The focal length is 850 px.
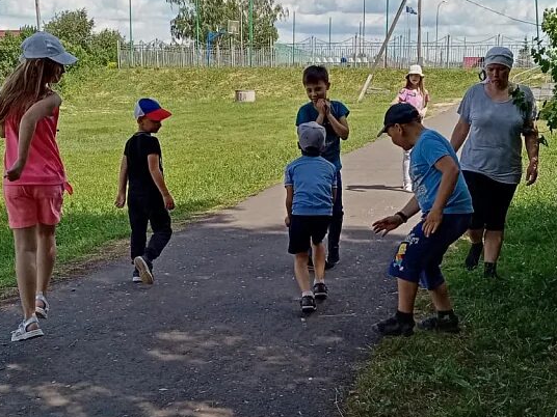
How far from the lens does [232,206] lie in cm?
1163

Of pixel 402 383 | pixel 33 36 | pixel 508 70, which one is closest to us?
pixel 402 383

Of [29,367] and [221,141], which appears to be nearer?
[29,367]

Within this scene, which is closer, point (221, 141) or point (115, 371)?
point (115, 371)

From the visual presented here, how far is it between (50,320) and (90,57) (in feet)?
179

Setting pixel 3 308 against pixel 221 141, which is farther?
pixel 221 141

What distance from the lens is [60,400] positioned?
187 inches

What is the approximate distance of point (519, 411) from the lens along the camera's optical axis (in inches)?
174

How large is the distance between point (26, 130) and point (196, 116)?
27417mm

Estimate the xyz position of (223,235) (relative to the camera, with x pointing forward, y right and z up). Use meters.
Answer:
(9.59, -0.61, -0.31)

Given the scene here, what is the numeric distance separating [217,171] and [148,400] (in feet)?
34.6

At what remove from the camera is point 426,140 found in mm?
5580

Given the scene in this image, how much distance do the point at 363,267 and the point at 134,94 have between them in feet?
134

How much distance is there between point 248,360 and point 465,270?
2.74 meters

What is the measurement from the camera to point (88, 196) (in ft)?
41.3

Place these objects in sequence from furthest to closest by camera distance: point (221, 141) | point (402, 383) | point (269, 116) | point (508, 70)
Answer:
point (269, 116), point (221, 141), point (508, 70), point (402, 383)

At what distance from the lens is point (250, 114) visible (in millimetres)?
32812

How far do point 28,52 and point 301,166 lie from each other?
2.13 metres

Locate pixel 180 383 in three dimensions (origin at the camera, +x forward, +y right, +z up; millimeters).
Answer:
(5018, -584, -1041)

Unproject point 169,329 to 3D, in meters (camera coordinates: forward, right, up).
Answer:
(6.08, -0.78, -0.87)

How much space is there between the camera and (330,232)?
785 cm

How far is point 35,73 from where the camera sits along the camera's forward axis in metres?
5.69

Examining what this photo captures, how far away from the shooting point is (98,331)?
604 cm
